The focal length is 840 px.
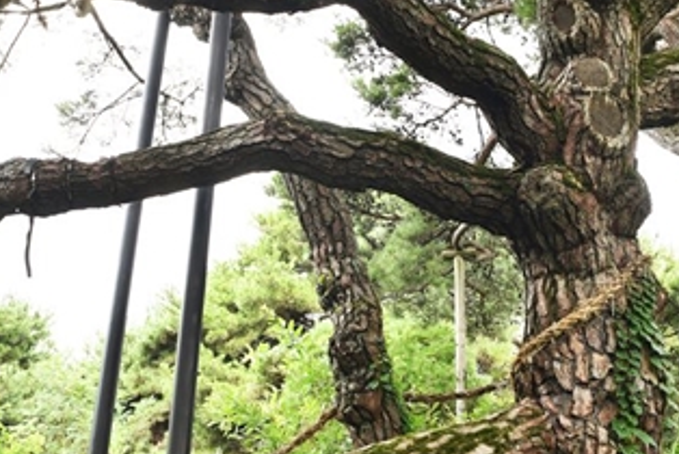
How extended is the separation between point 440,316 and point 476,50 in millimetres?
5561

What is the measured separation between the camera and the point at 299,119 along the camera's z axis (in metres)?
2.68

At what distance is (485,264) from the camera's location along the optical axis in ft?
20.1

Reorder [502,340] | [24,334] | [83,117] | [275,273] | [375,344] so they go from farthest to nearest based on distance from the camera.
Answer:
[24,334], [275,273], [502,340], [83,117], [375,344]

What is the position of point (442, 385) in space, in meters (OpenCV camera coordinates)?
(0.75, 1.14, 6.19)

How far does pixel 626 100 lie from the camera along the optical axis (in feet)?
9.46

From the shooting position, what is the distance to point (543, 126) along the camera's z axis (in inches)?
112

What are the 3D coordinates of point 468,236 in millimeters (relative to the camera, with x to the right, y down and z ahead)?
(923, 63, 5984)

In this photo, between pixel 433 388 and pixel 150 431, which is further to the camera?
pixel 150 431

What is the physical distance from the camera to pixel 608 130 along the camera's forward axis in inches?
111

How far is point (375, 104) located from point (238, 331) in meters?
5.71

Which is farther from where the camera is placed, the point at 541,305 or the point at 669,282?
the point at 669,282

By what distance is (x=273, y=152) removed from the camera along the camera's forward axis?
264 cm

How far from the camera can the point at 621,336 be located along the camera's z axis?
8.47 ft

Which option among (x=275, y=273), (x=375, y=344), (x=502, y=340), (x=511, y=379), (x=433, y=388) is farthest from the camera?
(x=275, y=273)

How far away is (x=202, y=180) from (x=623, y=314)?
1.38m

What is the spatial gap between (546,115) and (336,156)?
2.52 feet

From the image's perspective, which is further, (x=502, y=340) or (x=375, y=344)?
(x=502, y=340)

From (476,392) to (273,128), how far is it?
4.65 feet

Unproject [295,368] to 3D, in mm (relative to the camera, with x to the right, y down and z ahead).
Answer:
(-339, 1092, 6676)

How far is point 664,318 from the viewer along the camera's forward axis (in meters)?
5.63

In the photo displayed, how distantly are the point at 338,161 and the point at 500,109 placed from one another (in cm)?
63

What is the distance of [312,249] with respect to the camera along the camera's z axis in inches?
149
